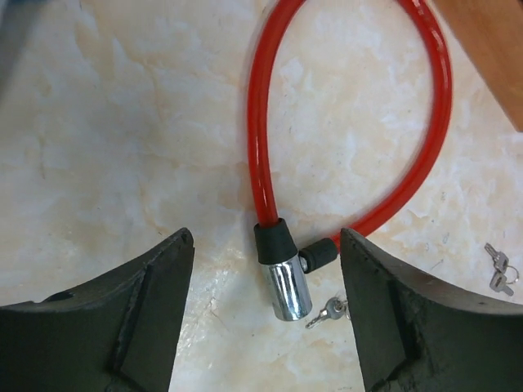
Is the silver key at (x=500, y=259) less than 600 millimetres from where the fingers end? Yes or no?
yes
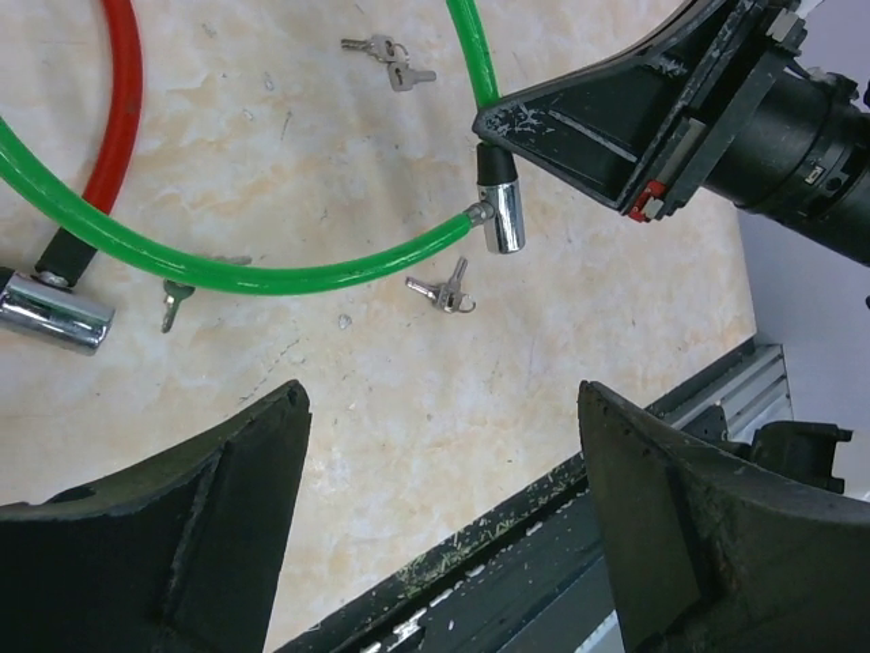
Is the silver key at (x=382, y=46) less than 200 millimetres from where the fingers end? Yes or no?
no
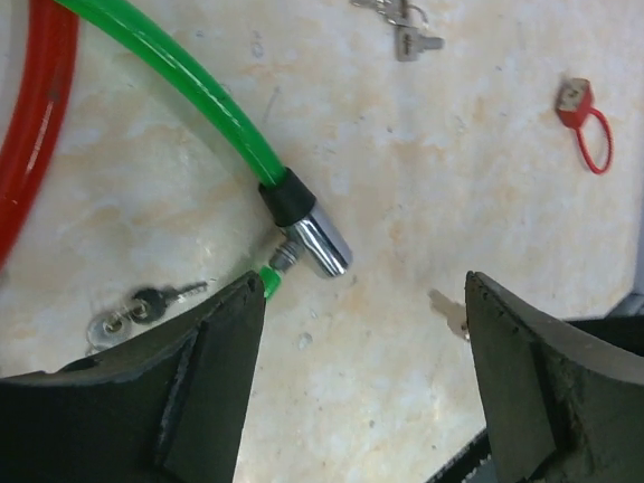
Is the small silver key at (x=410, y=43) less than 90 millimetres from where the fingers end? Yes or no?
no
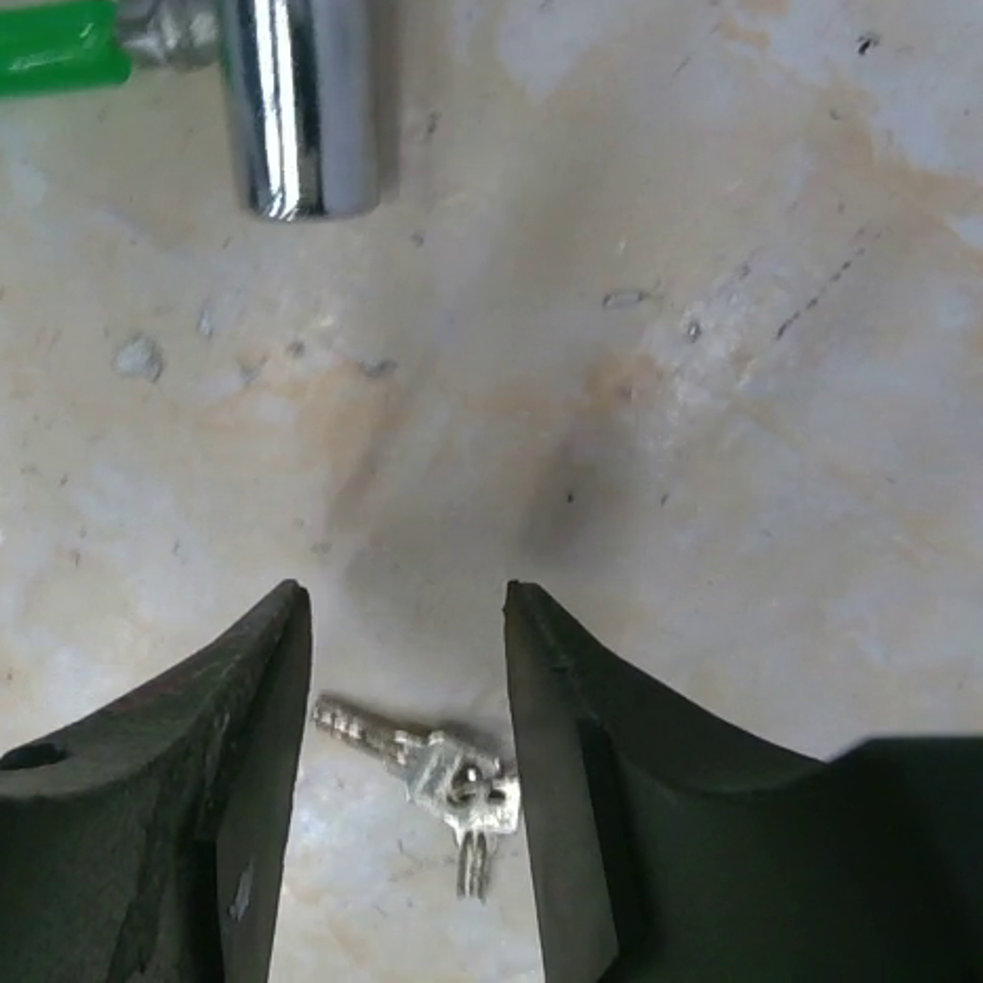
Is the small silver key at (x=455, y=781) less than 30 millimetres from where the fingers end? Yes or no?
no
